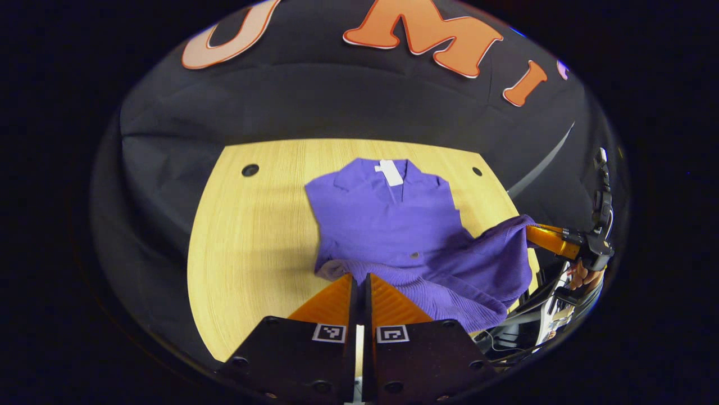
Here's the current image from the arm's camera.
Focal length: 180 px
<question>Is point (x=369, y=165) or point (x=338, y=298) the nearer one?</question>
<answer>point (x=338, y=298)</answer>
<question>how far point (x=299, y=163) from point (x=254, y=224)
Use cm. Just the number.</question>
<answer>23.5</answer>
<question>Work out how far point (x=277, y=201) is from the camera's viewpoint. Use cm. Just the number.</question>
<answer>41.6</answer>
